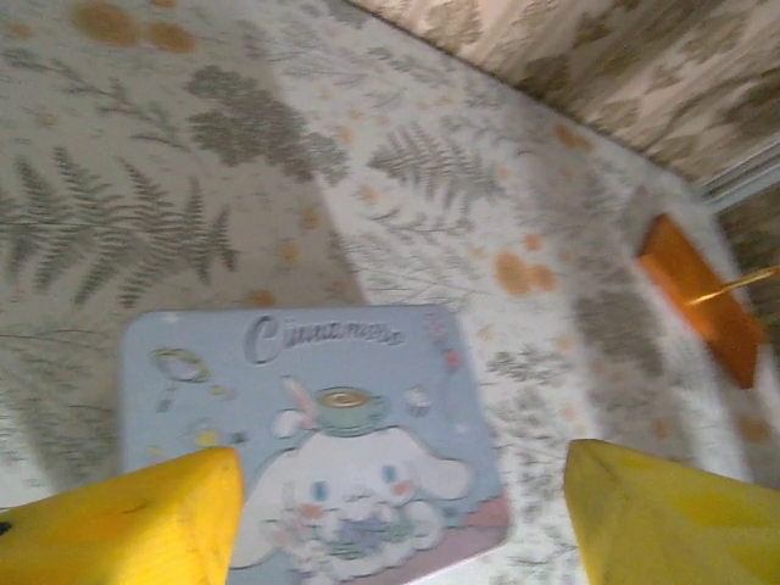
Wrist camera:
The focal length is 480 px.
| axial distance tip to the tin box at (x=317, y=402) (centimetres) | 10.0 |
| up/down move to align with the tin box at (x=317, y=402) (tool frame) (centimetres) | 6.5 down |
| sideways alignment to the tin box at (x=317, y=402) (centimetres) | 3.6 left |
